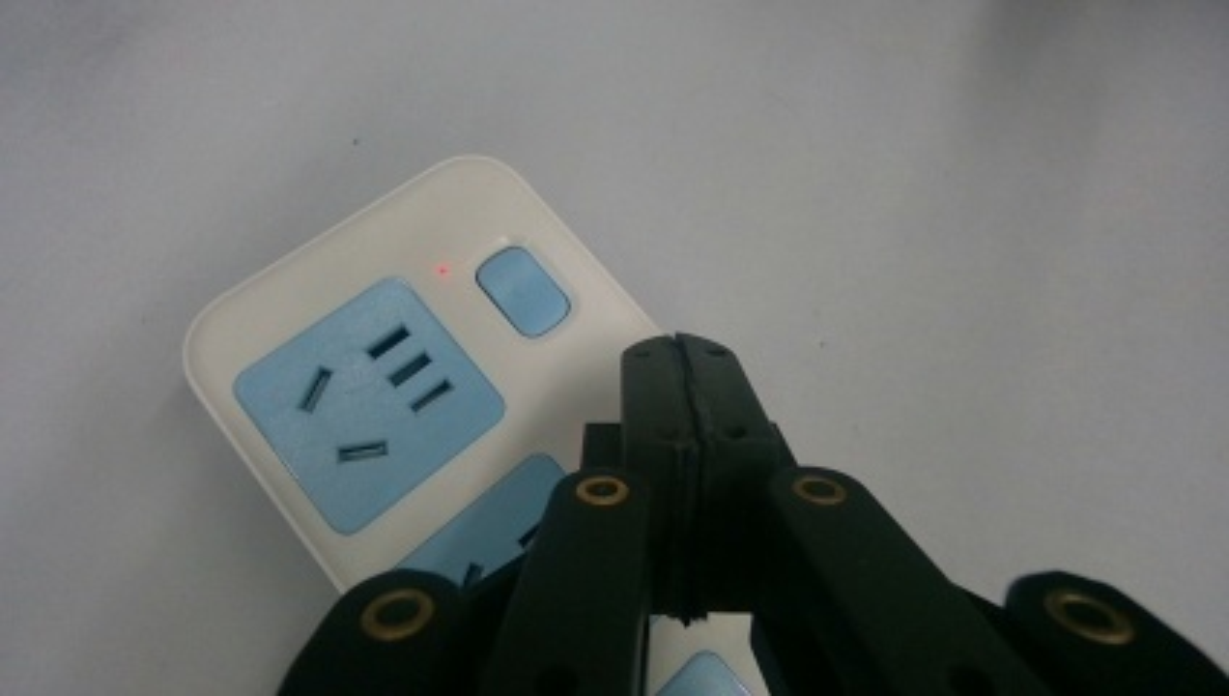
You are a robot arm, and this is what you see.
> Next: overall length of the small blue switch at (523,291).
approx. 17 mm
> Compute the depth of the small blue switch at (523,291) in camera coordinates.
approx. 119 mm
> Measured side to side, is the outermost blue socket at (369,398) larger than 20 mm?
yep
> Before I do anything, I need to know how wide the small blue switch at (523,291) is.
approx. 11 mm
